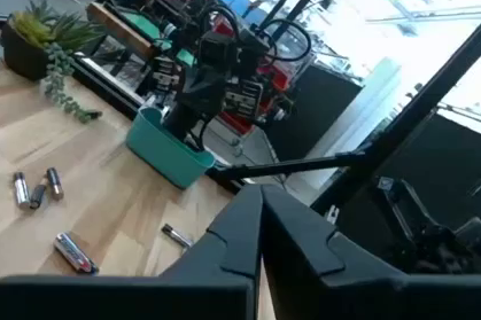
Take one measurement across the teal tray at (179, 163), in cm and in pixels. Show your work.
Physical span: about 14.3 cm
Opposite edges: (133, 120), (200, 175)
Span in the image = sqrt((200 - 133)^2 + (175 - 120)^2) = 87 px
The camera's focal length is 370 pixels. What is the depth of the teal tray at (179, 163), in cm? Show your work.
Distance from the camera = focal length * physical span / span in the image = 370 * 14.3 / 87 = 60.8 cm
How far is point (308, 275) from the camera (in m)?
0.064
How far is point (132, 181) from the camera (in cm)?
54.2
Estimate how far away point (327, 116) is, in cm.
414.3
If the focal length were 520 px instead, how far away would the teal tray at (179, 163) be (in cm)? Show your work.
Distance from the camera = focal length * physical span / span in the image = 520 * 14.3 / 87 = 85.5 cm
